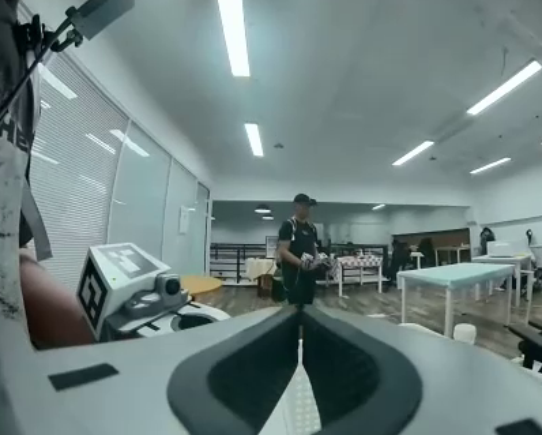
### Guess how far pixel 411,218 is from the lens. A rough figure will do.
About 5.45 meters.

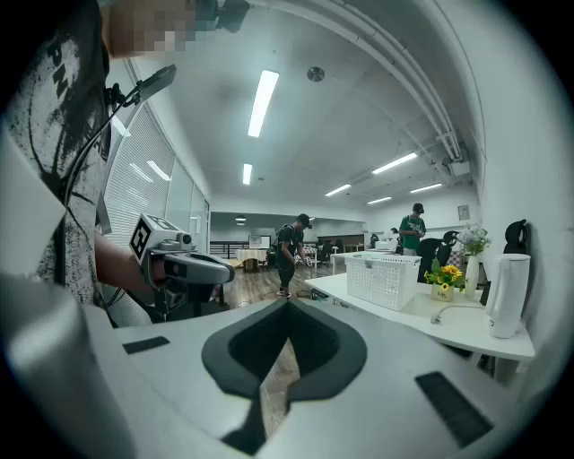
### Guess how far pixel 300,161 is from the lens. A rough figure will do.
About 4.25 meters.

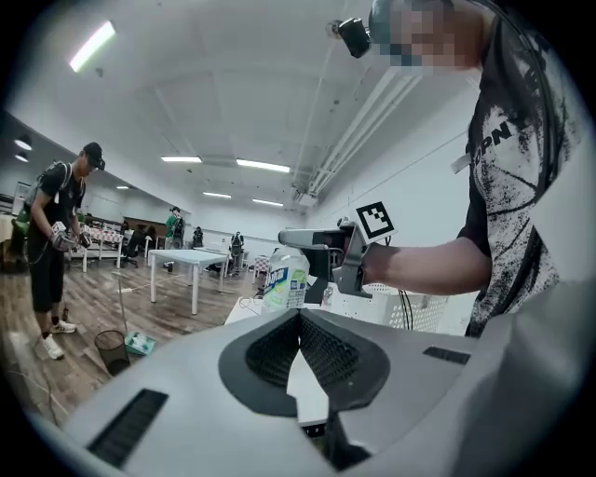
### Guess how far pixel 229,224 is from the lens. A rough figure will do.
About 5.86 meters.

